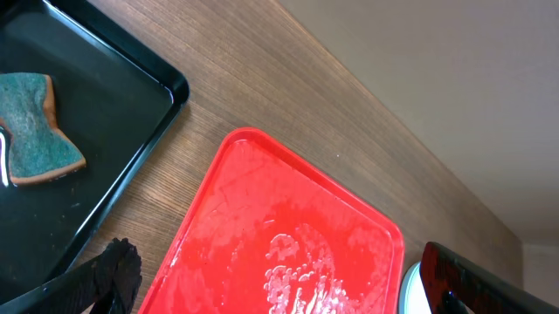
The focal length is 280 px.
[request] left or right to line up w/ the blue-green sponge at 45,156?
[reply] left
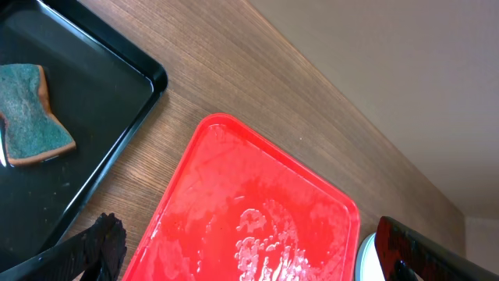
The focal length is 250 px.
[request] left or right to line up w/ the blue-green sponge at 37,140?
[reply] left
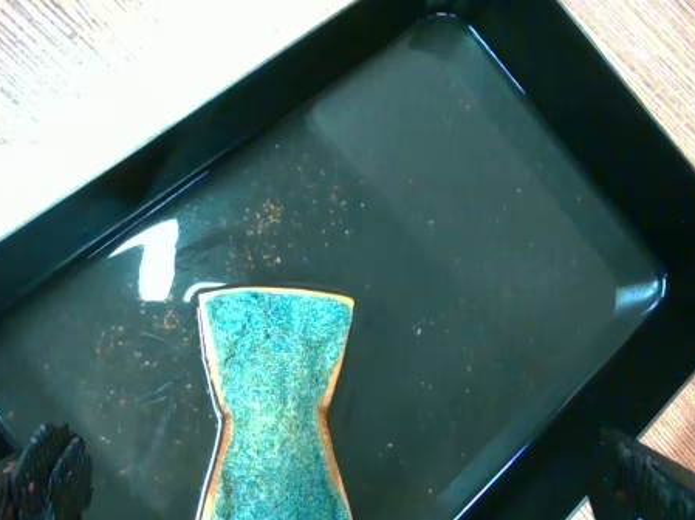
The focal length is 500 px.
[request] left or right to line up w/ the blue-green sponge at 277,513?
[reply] left
